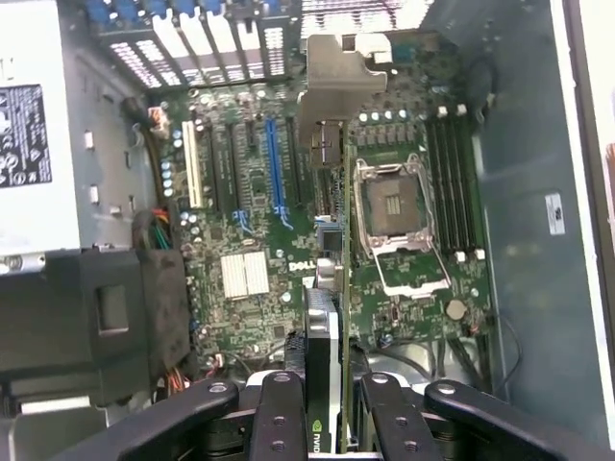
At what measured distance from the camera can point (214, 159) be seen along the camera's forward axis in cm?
38.5

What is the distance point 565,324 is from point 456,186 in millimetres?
167

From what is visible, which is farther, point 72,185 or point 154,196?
point 154,196

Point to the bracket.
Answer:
[337, 86]

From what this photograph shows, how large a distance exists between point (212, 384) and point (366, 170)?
317 millimetres

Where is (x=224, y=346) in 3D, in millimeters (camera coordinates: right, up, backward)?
(-83, -112, -381)

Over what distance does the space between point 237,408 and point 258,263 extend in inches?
11.07

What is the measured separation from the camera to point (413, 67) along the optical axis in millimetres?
395

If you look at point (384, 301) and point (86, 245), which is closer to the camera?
point (86, 245)

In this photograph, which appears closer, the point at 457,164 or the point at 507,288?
the point at 507,288

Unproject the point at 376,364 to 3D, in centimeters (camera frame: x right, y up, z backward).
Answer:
(7.1, -13.2, -38.4)

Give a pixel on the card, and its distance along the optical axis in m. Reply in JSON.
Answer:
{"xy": [325, 326], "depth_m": 0.130}

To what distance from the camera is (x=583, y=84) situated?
24.6 centimetres

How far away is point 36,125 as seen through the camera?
0.781ft

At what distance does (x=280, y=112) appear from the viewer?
390 mm

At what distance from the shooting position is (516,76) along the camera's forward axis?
305 millimetres

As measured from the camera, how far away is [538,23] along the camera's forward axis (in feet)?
0.868

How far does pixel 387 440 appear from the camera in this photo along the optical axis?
0.076 meters

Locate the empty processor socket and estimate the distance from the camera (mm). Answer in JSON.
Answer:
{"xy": [400, 206], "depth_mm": 388}

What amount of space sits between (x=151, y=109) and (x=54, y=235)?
0.579 feet
